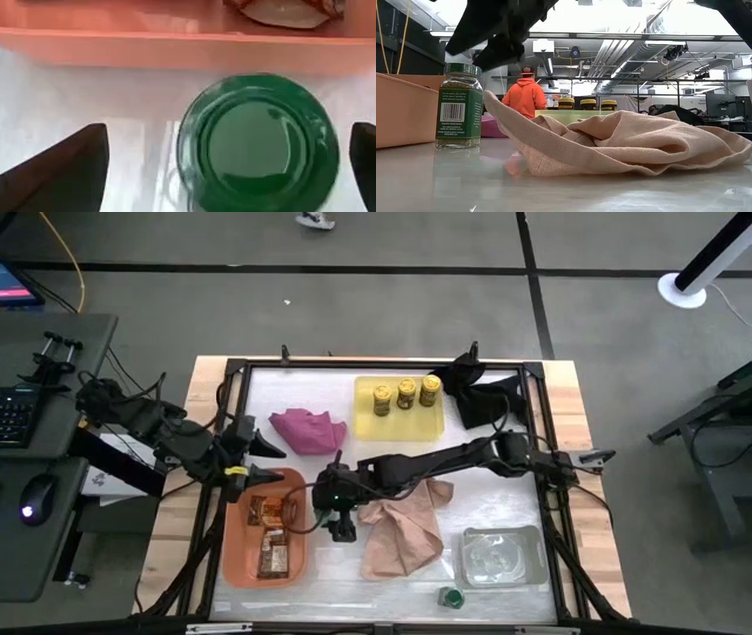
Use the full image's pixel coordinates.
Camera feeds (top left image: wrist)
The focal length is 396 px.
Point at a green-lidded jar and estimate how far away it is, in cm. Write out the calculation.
Location: (258, 149)
Endpoints: (175, 153), (338, 153)
Size in pixels = 338 − 175 = 163 px
True size ≈ 4.3 cm
Depth = focal length × true size ÷ size in pixels = 396 × 4.3 ÷ 163 = 10.4 cm
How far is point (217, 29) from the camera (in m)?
0.233
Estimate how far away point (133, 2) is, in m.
0.243
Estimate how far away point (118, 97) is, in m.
0.225
